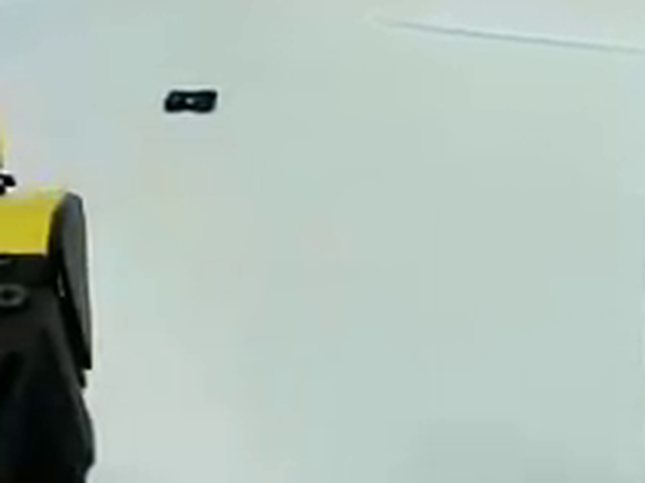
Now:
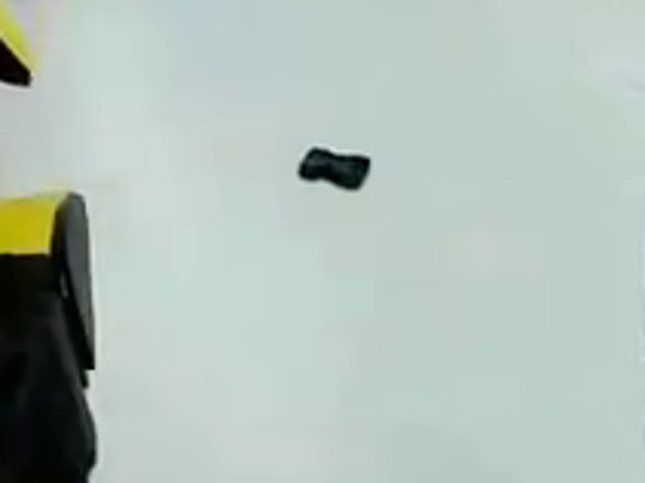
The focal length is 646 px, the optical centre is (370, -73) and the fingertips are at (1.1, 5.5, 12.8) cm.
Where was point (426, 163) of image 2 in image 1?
[299, 126]
